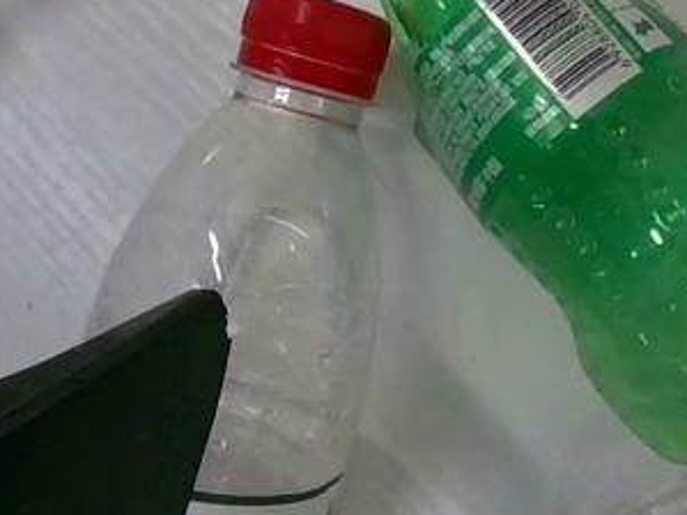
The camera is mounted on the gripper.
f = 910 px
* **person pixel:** Can't see any person.
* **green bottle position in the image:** (635, 182)
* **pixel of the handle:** Not found.
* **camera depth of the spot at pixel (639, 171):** 0.160 m.
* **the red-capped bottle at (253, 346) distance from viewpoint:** 0.199 m.
